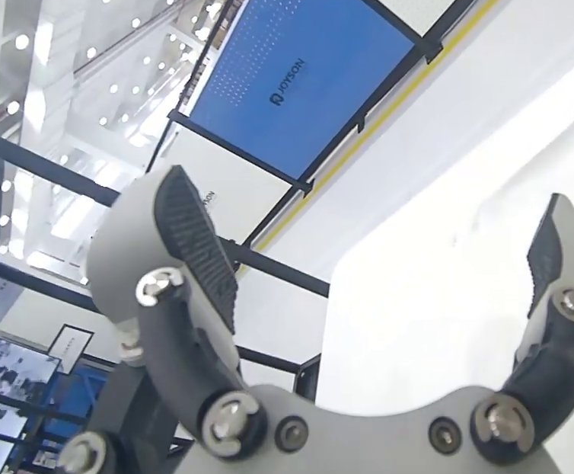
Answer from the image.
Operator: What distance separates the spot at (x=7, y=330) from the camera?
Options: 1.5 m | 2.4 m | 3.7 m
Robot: 3.7 m
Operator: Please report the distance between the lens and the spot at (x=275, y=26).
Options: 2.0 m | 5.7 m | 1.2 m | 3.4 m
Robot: 2.0 m
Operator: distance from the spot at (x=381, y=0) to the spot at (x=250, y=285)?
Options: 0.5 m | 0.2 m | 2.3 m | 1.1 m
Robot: 2.3 m
